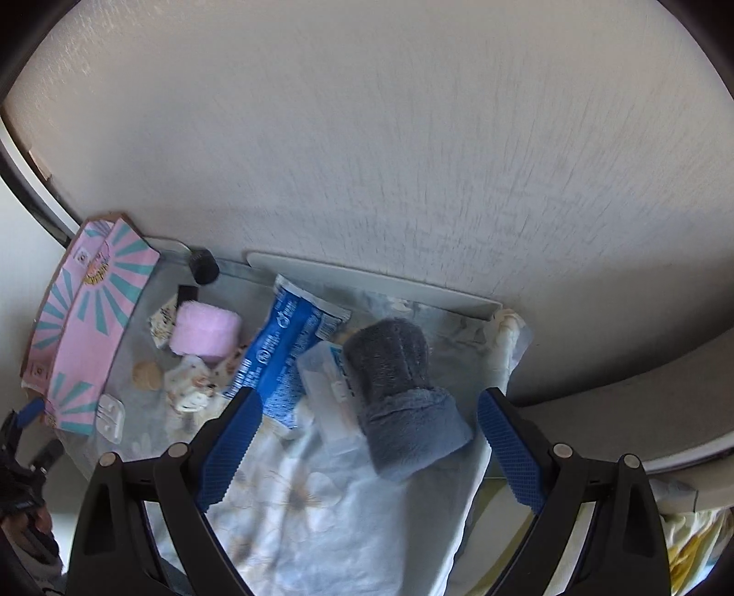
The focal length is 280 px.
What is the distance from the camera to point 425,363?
0.190m

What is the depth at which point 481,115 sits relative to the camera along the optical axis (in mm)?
101

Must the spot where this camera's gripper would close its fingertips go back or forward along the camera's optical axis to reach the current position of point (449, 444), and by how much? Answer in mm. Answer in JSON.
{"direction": "forward", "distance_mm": 29}

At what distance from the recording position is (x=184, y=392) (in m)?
0.213

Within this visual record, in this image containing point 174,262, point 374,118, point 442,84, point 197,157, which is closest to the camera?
point 442,84

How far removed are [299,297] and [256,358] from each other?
6.9 cm

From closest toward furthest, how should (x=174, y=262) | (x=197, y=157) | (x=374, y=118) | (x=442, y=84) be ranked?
(x=442, y=84)
(x=374, y=118)
(x=197, y=157)
(x=174, y=262)

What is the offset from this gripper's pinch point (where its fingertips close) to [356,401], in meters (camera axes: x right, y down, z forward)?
(-0.007, 0.027, 0.061)

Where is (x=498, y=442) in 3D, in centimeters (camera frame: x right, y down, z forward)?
(4.7, 4.7, 8.3)

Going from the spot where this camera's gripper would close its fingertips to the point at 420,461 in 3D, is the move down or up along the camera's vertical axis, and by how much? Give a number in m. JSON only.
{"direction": "down", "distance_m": 0.051}

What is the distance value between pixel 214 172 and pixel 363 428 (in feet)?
0.724

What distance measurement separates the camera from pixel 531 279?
0.193 m

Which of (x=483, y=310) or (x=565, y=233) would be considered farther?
(x=483, y=310)

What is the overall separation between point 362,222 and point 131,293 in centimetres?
35.0

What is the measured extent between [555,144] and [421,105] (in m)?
0.070

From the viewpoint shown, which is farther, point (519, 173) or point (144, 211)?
point (144, 211)

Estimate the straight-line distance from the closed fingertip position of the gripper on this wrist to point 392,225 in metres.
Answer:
0.119

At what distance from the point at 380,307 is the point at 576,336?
0.215 m

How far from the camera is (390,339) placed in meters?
0.194

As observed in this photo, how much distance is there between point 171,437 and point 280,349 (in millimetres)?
182

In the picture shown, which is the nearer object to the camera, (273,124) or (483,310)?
(273,124)

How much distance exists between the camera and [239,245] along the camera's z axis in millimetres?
276

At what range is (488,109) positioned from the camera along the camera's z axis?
0.097 m

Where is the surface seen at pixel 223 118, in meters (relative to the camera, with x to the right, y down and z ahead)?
(-0.091, -0.122, 0.131)

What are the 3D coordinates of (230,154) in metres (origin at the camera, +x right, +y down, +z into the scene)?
(-0.095, -0.110, 0.161)

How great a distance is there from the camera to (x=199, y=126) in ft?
0.450

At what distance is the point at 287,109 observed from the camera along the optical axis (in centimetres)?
12.4
